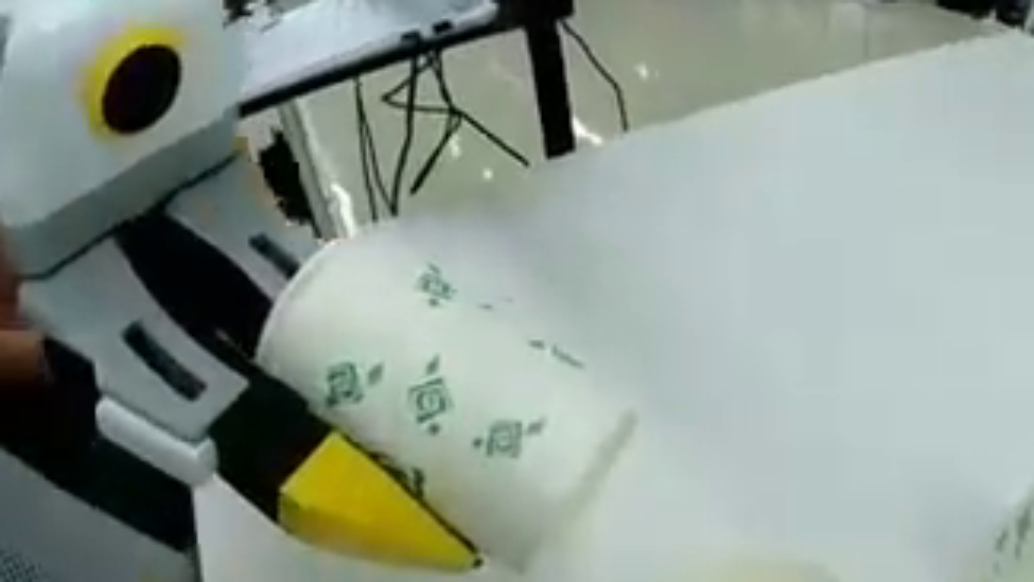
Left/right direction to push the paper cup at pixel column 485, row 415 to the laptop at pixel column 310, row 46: left.
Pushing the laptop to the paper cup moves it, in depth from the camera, closer
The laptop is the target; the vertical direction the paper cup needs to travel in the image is up.
